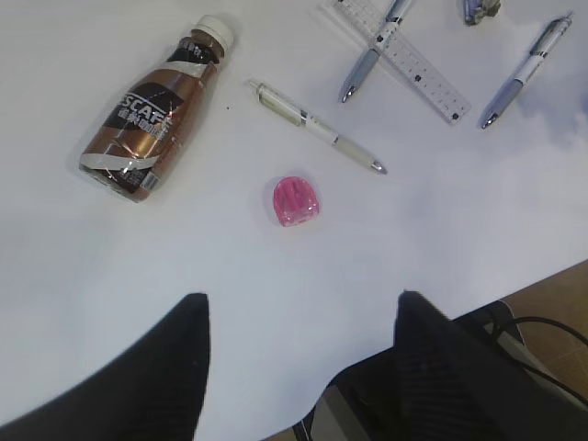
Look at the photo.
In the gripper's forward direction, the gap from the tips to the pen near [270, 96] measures 31.1 centimetres.
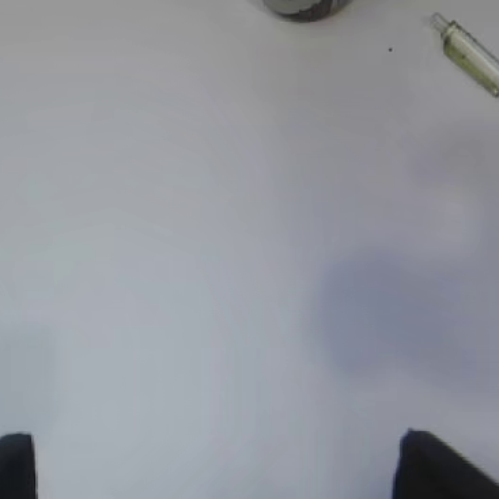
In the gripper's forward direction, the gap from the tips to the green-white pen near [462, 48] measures 30.8 centimetres.
